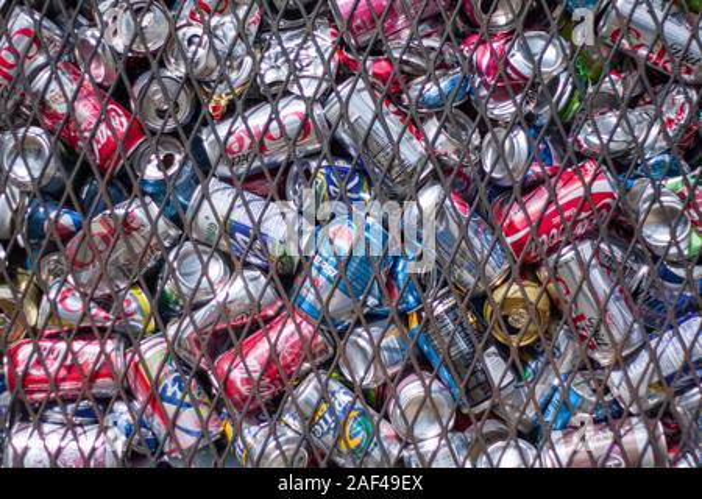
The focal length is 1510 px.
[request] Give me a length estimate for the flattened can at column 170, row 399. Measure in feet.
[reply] ~0.4 ft
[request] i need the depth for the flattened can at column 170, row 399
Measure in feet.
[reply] ~4.7 ft
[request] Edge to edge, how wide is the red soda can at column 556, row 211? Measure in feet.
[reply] ~0.2 ft
